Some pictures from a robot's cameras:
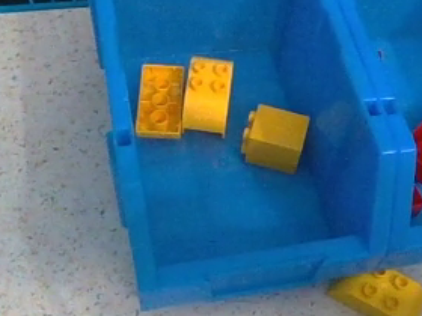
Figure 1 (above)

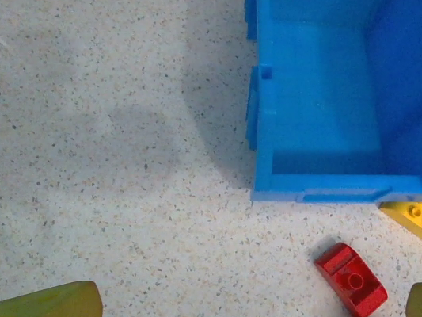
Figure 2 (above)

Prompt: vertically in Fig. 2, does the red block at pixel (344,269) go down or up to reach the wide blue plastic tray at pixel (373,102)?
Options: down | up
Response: up

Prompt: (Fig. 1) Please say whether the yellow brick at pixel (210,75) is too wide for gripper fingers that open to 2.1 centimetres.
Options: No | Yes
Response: Yes

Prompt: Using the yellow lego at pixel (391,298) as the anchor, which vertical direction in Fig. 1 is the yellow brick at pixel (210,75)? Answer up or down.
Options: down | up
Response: up

